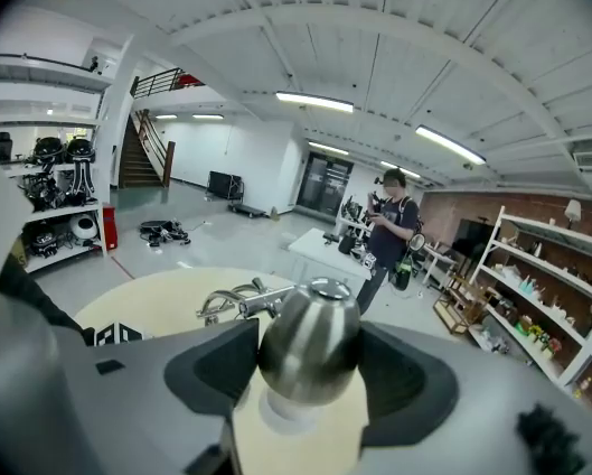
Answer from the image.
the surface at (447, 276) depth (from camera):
3.0m
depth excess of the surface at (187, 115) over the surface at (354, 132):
0.6m
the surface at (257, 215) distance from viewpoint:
4.8m
